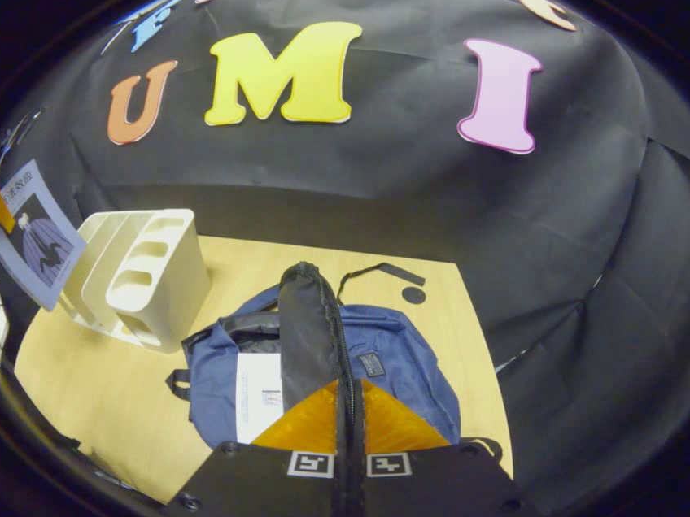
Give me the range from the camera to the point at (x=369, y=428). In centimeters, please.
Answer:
Approximately 8.4 centimeters.
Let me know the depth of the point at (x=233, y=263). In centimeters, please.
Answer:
Approximately 65.1 centimeters.
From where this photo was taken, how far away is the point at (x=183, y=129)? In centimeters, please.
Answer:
Approximately 53.4 centimeters.
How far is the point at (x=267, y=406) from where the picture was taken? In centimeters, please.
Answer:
Approximately 31.6 centimeters.
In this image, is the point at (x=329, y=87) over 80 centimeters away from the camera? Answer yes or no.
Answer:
No.
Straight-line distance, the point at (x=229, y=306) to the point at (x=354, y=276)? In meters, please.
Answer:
Approximately 0.299 meters.
